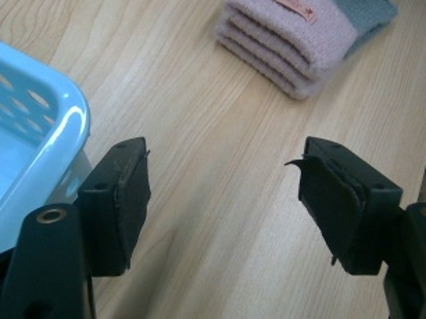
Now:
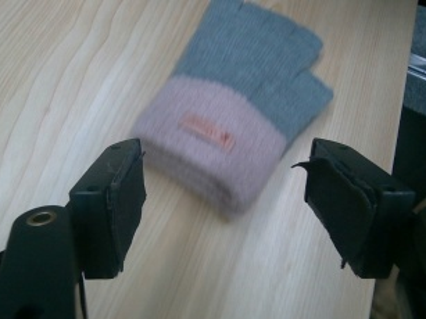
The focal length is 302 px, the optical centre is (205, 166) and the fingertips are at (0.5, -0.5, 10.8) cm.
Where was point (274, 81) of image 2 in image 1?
out of view
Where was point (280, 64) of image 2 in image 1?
out of view
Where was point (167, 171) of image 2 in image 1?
[241, 54]
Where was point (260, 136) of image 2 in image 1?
[337, 20]
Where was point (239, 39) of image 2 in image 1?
out of view
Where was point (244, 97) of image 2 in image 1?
out of view
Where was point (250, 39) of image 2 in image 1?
out of view
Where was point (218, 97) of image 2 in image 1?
out of view
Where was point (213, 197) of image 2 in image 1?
[287, 71]
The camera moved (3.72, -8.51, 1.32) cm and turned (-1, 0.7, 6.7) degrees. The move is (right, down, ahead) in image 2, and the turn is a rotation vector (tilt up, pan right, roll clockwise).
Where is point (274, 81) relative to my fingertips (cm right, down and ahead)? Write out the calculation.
Match in image 1: out of view, so can't triangulate
Estimated depth ≈ 19.9 cm
Right of the camera = (x − centre x) × depth ÷ focal length = (274 − 205) × 19.9 ÷ 302 = 4.5 cm
Down from the camera = (y − centre y) × depth ÷ focal length = (81 − 166) × 19.9 ÷ 302 = -5.6 cm
Offset = (right, down, depth) − fingertips = (4.5, -5.6, 19.9) − (0.5, -0.5, 10.8) = (4.0, -5.1, 9.1) cm
Would the fingertips close on that exact spot? no
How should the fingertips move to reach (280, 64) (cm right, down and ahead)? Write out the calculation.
Match in image 1: out of view, so can't triangulate
Estimated depth ≈ 20.6 cm
Right of the camera = (x − centre x) × depth ÷ focal length = (280 − 205) × 20.6 ÷ 302 = 5.1 cm
Down from the camera = (y − centre y) × depth ÷ focal length = (64 − 166) × 20.6 ÷ 302 = -7.0 cm
Offset = (right, down, depth) − fingertips = (5.1, -7.0, 20.6) − (0.5, -0.5, 10.8) = (4.6, -6.5, 9.8) cm
Would the fingertips close on that exact spot? no
